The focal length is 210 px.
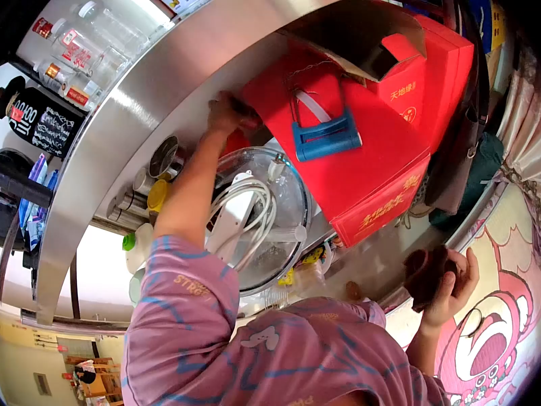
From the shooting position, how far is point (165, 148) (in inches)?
18.83

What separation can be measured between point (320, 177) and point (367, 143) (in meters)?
0.072

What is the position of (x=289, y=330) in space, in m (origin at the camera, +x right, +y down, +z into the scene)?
(0.028, 0.167, 0.235)

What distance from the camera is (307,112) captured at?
288mm

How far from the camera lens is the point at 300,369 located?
164 millimetres

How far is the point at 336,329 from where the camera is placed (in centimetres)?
26.5

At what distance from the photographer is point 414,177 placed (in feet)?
0.723

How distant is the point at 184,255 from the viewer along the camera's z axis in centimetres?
24.8

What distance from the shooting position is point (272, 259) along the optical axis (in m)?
0.445

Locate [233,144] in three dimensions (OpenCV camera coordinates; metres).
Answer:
(-0.090, -0.147, 0.498)

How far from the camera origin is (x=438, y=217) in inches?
39.25

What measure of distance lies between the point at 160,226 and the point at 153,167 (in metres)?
0.289

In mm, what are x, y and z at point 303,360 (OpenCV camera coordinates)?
(40, 174, 179)

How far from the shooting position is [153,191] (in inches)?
18.20
